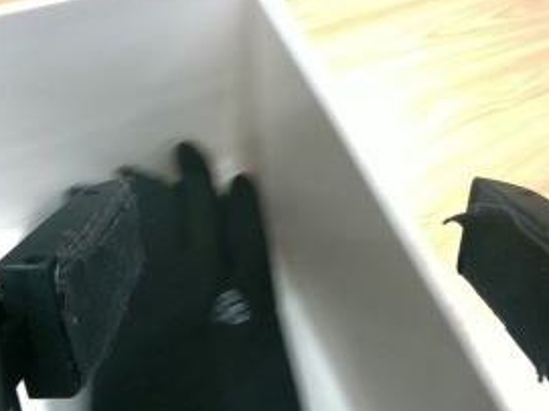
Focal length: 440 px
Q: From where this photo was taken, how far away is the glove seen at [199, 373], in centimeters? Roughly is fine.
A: ~22 cm
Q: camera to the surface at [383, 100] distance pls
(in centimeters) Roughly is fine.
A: ~34 cm
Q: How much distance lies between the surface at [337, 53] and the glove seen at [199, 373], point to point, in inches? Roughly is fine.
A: ~10 in
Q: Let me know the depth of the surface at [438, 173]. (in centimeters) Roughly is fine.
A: ~32 cm
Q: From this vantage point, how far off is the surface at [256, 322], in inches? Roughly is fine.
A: ~9 in
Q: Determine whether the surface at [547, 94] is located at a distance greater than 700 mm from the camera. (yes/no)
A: no
